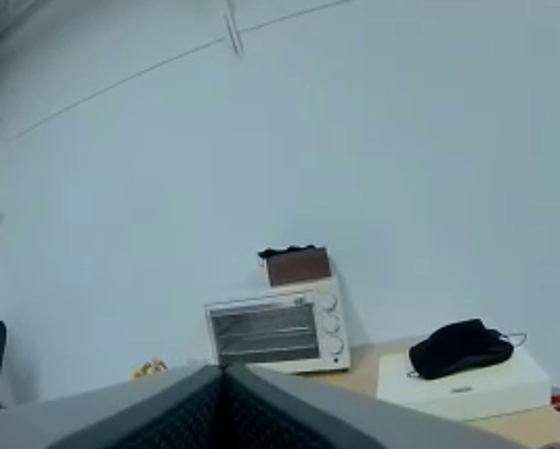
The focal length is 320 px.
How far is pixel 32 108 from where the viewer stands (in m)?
1.54

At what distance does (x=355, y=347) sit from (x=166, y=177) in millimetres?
1008

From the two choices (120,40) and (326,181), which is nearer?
(326,181)

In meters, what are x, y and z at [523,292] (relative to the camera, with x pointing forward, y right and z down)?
(1.003, 0.865, 0.241)

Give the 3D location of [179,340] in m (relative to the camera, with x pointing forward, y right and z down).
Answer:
(1.234, -0.408, 0.490)

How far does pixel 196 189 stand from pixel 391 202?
75.6cm

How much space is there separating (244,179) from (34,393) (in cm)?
172.5

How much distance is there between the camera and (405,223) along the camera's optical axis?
110.2cm

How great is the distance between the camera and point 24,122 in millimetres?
1544

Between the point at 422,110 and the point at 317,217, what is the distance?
558 millimetres

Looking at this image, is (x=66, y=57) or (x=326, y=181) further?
(x=66, y=57)

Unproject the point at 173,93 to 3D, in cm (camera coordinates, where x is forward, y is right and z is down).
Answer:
(132.9, -47.9, -60.4)

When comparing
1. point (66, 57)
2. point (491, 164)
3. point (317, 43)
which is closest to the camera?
point (491, 164)

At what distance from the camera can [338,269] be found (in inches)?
44.74

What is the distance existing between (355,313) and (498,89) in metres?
0.99

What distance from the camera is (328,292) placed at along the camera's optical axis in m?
0.87

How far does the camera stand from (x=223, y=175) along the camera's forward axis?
1248mm

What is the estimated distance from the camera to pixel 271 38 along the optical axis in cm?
125.4

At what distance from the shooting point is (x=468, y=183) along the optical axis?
1065 mm

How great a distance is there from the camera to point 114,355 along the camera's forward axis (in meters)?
1.29

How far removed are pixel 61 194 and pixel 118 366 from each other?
93.5cm

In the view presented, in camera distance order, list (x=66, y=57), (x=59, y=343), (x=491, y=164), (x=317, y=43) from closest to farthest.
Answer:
(x=491, y=164)
(x=317, y=43)
(x=59, y=343)
(x=66, y=57)

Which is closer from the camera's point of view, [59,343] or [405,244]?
[405,244]
